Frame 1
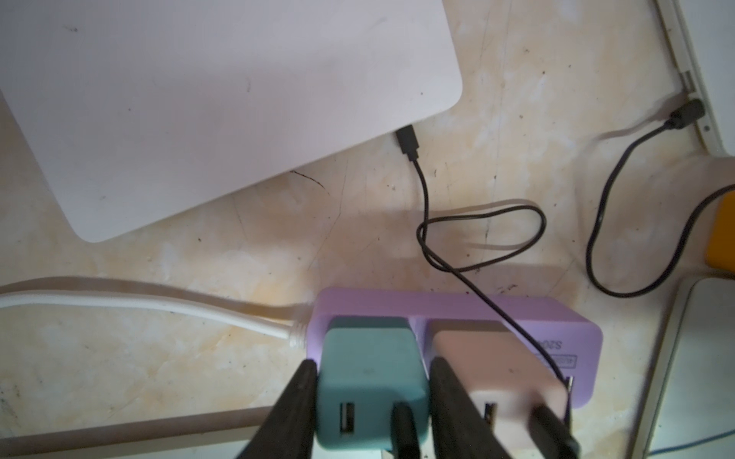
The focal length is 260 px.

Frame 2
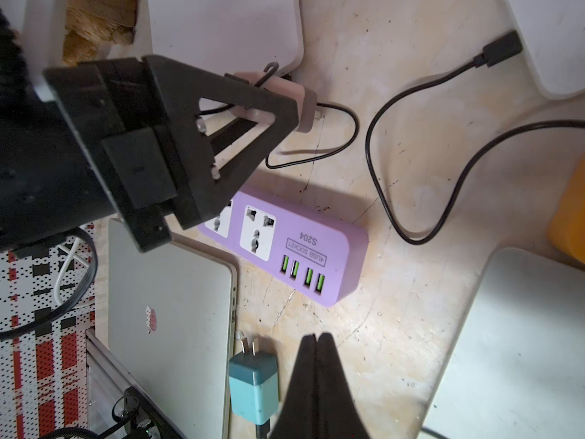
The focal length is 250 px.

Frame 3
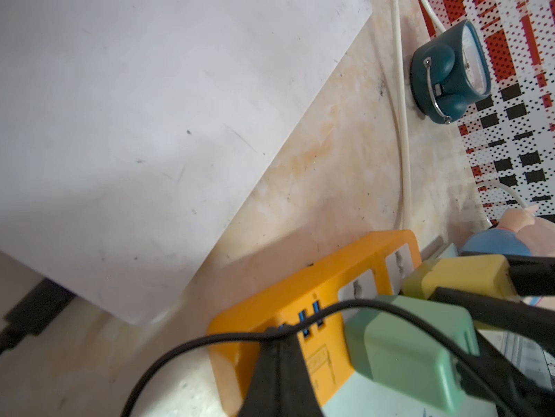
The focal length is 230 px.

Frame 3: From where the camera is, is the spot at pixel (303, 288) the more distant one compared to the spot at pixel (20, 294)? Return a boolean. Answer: true
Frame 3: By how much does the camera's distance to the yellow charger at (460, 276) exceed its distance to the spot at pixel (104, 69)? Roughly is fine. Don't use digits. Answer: forty-six millimetres
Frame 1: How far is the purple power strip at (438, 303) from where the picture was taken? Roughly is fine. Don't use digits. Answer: one hundred forty-three millimetres
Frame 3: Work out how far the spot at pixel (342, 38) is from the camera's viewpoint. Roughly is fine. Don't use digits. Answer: one hundred eighty-one millimetres
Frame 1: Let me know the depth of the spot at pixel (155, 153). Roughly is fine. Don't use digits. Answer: one hundred twenty-seven millimetres
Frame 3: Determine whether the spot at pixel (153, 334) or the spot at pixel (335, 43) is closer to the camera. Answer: the spot at pixel (153, 334)
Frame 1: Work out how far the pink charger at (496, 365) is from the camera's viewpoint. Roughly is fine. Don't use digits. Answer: ninety-eight millimetres
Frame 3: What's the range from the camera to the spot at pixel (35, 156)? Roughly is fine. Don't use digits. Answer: seventy-three millimetres
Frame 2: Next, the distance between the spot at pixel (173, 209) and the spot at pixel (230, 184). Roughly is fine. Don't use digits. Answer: twenty-eight millimetres
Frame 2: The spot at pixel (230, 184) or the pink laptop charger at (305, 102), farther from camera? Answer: the pink laptop charger at (305, 102)
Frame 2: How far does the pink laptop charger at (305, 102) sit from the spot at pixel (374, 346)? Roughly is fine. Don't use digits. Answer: one hundred sixty-five millimetres
